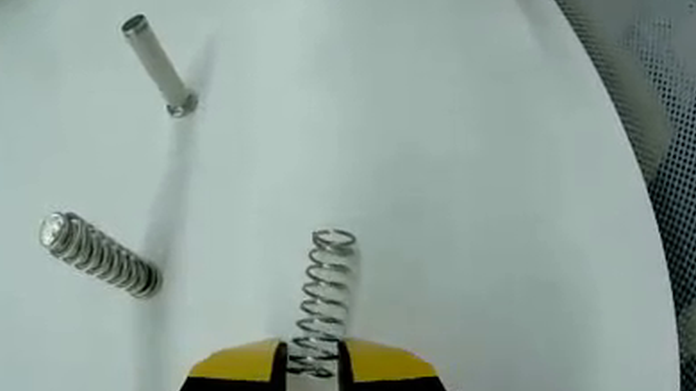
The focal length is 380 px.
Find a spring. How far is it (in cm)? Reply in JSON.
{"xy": [327, 288], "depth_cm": 13.5}
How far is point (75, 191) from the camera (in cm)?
17.6
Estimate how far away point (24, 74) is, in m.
0.250
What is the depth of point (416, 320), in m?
0.124
